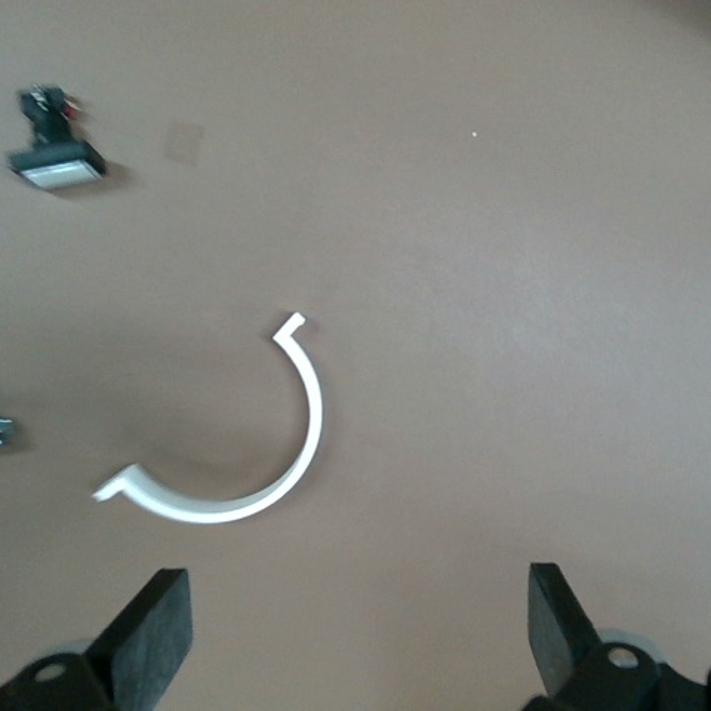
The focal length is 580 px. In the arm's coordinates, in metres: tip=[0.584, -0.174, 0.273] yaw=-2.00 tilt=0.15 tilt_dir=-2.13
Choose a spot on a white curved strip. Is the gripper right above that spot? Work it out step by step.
White curved strip: pixel (314, 419)
Spot straight below the gripper: (331, 404)
Gap right in the image ≈ -0.014 m
Gap up in the image ≈ -0.008 m
Image right, in the arm's axes = (cos(yaw), sin(yaw)) = (cos(-2.00), sin(-2.00)) = (-0.416, -0.909)
Image up, in the arm's axes = (-sin(yaw), cos(yaw)) = (0.909, -0.416)
Move = gap right · image right + gap up · image up = -0.014 · (-0.416, -0.909) + (-0.008) · (0.909, -0.416) = (-0.001, 0.016) m
Goal = tip + move = (0.584, -0.174) + (-0.001, 0.016) = (0.583, -0.158) m
Distance to move = √((-0.001)² + 0.016²) = 0.016 m
Lined up (within 0.02 m)? 0.016 < 0.02, so yes
